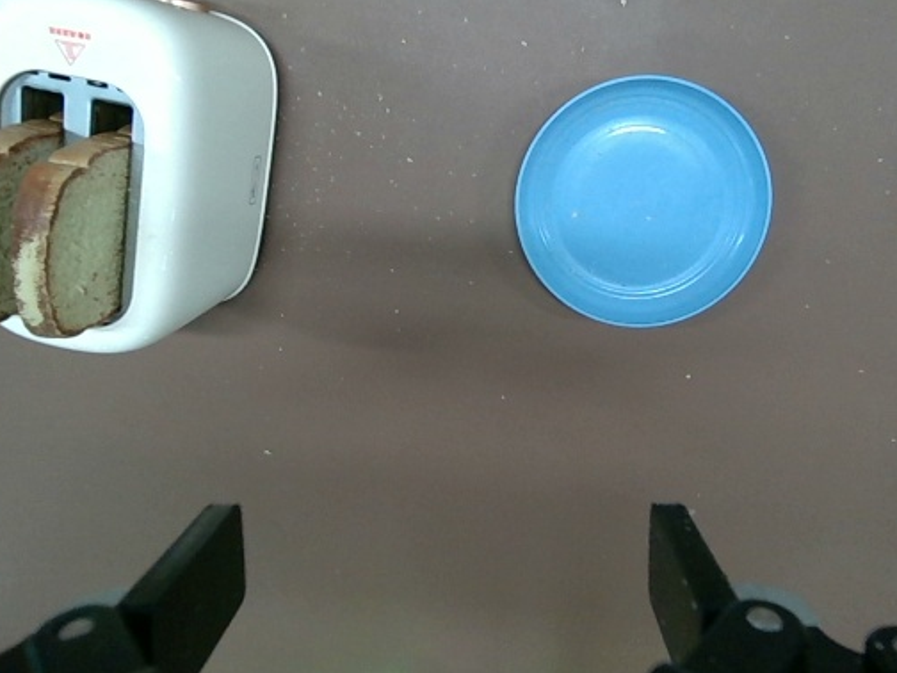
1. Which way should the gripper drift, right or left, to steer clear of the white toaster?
Right
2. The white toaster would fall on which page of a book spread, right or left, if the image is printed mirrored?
Right
